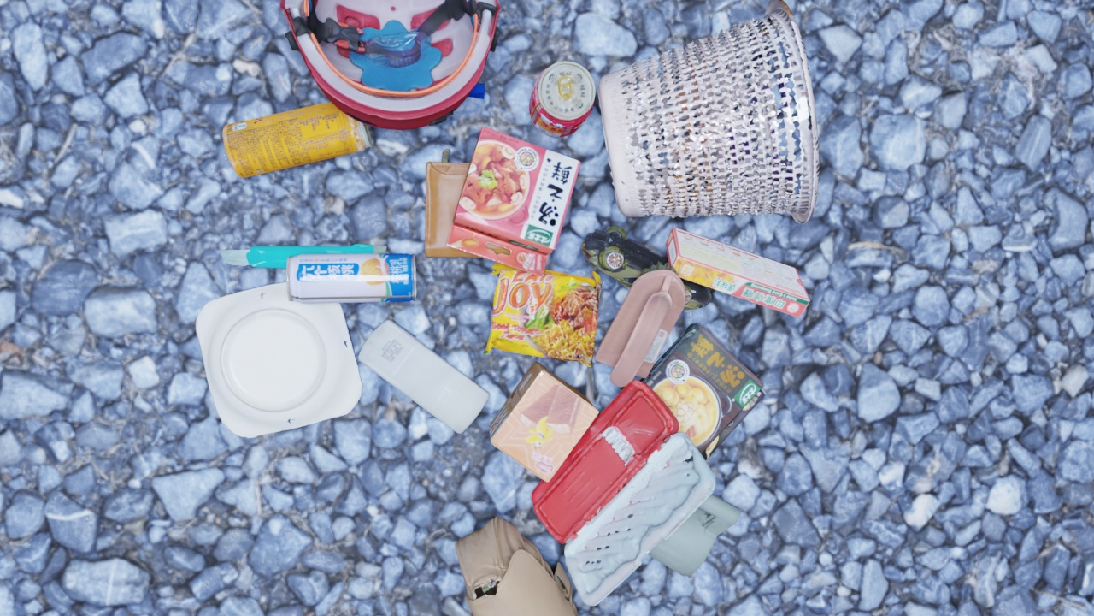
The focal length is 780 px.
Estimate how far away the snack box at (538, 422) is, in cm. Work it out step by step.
Edge pixels: (568, 385), (514, 460)
Real size ≈ 10.2 cm
Size in pixels = √((568 - 514)² + (460 - 385)²) = 92 px
Depth = focal length · real size / size in pixels = 780 · 10.2 / 92 = 86.5 cm
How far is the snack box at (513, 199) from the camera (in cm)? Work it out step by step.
Edge pixels: (533, 144), (496, 262)
Real size ≈ 13.2 cm
Size in pixels = √((533 - 496)² + (262 - 144)²) = 124 px
Depth = focal length · real size / size in pixels = 780 · 13.2 / 124 = 83.0 cm
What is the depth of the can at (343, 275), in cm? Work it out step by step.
Edge pixels: (287, 278), (416, 278)
Real size ≈ 13.9 cm
Size in pixels = 416 - 287 = 129 px
Depth = focal length · real size / size in pixels = 780 · 13.9 / 129 = 84.0 cm
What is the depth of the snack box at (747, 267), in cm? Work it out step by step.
Edge pixels: (666, 249), (809, 297)
Real size ≈ 16.9 cm
Size in pixels = √((809 - 666)² + (297 - 249)²) = 151 px
Depth = focal length · real size / size in pixels = 780 · 16.9 / 151 = 87.3 cm
